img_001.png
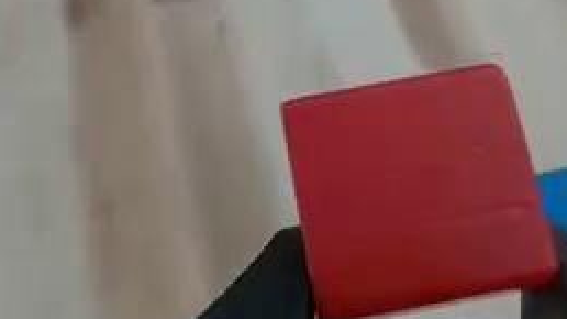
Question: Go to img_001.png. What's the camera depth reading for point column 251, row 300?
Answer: 0.081 m

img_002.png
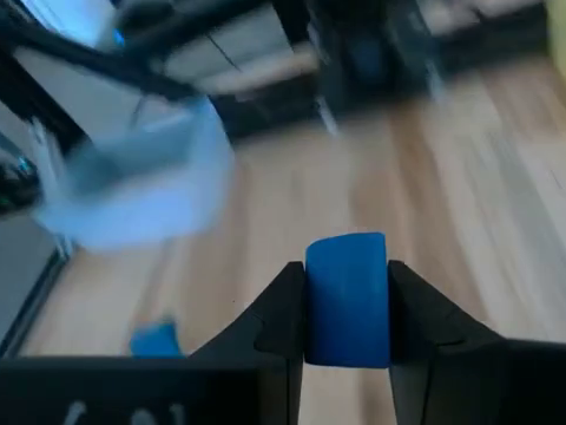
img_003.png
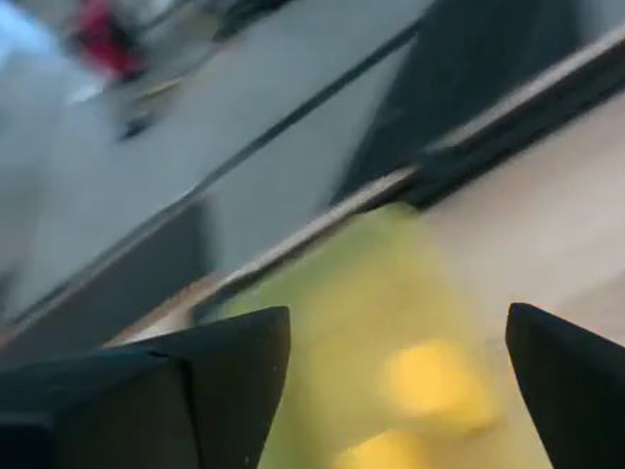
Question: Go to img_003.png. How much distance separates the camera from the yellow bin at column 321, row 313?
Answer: 0.307 m

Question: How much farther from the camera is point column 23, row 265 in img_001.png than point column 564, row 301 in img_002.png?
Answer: 0.103 m

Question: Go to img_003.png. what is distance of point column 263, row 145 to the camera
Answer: 1.920 m

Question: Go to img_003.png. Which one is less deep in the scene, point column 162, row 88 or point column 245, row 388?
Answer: Point column 245, row 388

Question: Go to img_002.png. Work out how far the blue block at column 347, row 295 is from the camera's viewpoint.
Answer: 0.085 m

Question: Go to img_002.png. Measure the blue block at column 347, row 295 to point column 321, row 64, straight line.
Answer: 0.348 m

